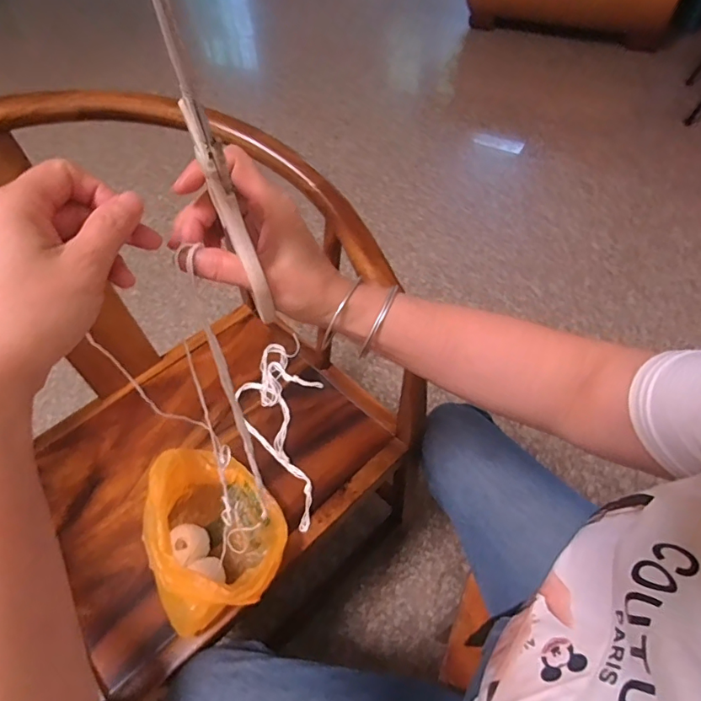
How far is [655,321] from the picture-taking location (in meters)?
1.38

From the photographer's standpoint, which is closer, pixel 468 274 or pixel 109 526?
pixel 109 526

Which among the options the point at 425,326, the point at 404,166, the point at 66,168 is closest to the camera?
the point at 66,168

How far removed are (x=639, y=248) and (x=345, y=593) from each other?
4.445ft

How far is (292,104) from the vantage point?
6.523 ft

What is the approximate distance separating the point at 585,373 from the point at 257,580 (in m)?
0.42

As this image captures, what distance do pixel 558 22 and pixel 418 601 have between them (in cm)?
240.9

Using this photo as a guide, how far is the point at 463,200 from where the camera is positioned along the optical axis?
1.71 m

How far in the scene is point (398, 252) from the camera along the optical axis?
1.59m

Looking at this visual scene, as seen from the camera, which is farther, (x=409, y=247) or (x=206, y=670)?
(x=409, y=247)

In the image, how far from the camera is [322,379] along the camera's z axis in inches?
31.14

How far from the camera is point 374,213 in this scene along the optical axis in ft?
5.60

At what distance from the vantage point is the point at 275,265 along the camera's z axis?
305 mm

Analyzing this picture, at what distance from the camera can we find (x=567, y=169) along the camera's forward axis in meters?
1.79

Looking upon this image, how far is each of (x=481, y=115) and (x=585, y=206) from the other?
0.66 m

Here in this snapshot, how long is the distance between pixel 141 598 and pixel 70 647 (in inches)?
19.61

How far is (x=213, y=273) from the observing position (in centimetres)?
30.0

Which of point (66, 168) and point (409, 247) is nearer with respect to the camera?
point (66, 168)

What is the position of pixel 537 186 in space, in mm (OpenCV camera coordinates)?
(664, -583, 1718)

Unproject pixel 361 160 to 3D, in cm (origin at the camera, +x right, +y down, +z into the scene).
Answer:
(4.5, -75.0, 190.5)

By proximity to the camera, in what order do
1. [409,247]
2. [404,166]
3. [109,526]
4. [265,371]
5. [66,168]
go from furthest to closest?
[404,166] > [409,247] > [265,371] > [109,526] > [66,168]

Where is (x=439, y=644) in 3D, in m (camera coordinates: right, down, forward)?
(0.174, 0.574, 0.943)

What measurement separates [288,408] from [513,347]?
467 millimetres
